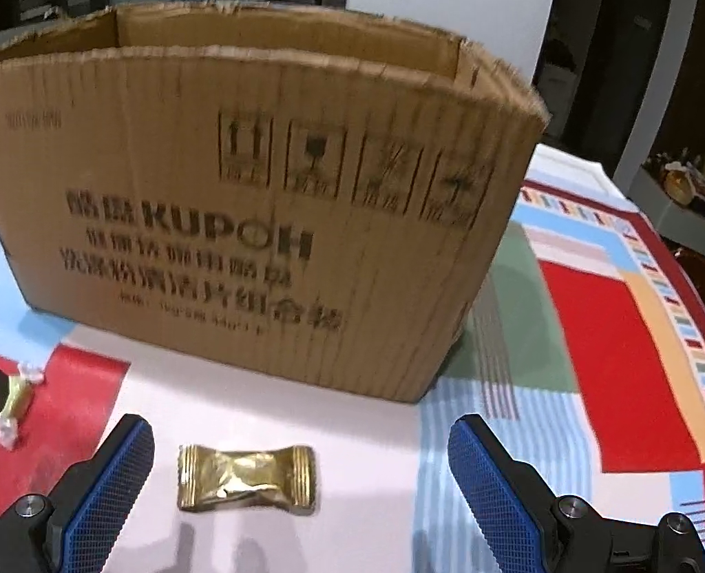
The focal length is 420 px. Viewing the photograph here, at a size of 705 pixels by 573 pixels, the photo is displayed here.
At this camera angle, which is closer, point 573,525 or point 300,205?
point 573,525

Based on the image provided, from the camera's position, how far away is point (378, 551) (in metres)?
0.148

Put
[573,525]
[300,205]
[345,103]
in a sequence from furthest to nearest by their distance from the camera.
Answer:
[300,205] → [345,103] → [573,525]

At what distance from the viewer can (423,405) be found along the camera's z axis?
0.205 m

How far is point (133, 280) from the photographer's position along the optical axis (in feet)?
0.549

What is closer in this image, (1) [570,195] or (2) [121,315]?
(2) [121,315]

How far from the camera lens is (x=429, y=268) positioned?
14.2 cm

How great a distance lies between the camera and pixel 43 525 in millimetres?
56

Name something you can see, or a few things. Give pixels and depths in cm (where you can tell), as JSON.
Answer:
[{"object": "printed cardboard box", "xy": [240, 210], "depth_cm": 13.6}, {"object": "small green twist-wrapped candy", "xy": [14, 399]}, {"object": "patterned tablecloth", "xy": [619, 348], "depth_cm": 26.5}, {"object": "gold foil-wrapped snack", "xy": [247, 478], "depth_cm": 15.5}]

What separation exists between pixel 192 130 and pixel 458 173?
80mm

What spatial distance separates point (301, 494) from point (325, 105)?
0.464 feet

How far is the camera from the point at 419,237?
134mm

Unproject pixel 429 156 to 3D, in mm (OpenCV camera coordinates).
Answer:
(22, -36, 114)

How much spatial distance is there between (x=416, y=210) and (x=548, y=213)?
0.329 meters

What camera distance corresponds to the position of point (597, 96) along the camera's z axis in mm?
2522

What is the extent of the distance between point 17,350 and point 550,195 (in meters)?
0.498

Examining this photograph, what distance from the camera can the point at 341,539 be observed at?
0.150 m

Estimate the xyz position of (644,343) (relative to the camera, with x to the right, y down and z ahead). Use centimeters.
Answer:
(23.0, 4.1, 27.4)
